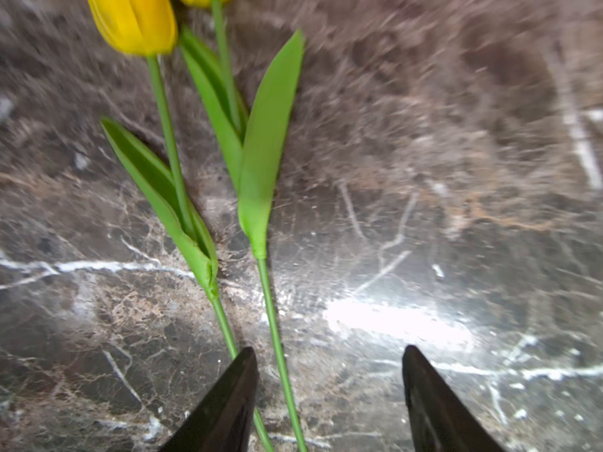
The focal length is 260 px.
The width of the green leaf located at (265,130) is 1.9 cm.
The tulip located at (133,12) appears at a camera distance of 11.0 cm.
